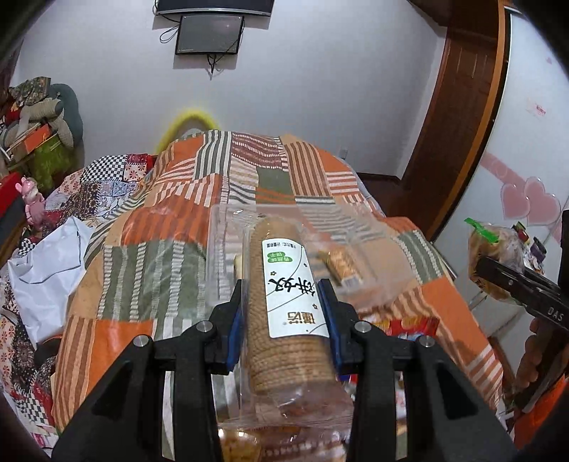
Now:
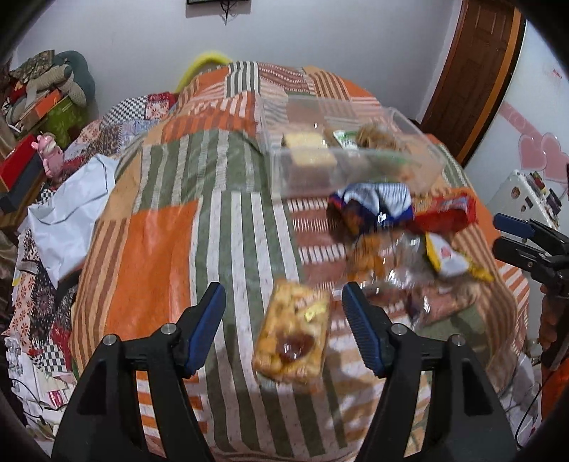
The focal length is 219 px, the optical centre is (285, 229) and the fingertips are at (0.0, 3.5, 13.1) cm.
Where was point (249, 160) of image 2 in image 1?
[201, 279]
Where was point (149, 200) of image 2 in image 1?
[111, 309]
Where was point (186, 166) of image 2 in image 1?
[142, 279]
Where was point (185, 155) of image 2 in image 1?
[142, 265]
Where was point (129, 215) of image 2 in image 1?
[94, 318]
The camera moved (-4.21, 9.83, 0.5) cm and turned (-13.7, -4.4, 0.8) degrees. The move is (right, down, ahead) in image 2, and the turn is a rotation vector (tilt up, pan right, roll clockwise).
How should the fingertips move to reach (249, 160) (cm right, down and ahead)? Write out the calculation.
Match in image 1: (201, 279)
Lens distortion: too large to triangulate
Depth ≈ 29.7 cm
Right of the camera ≈ -5.1 cm
Down from the camera ≈ -9.8 cm
From the fingertips = (right, down, depth) - fingertips = (-5.1, -9.8, 29.7) - (0.0, 3.5, 13.1) = (-5.1, -13.3, 16.6) cm
Would the fingertips close on that exact spot? no
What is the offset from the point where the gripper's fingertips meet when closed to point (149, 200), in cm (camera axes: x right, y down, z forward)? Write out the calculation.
Match in image 1: (111, 309)
Lens distortion: too large to triangulate
Depth ≈ 25.6 cm
Right of the camera ≈ -18.5 cm
Down from the camera ≈ -3.9 cm
From the fingertips = (right, down, depth) - fingertips = (-18.5, -3.9, 25.6) - (0.0, 3.5, 13.1) = (-18.5, -7.4, 12.5) cm
Would the fingertips close on that exact spot? no
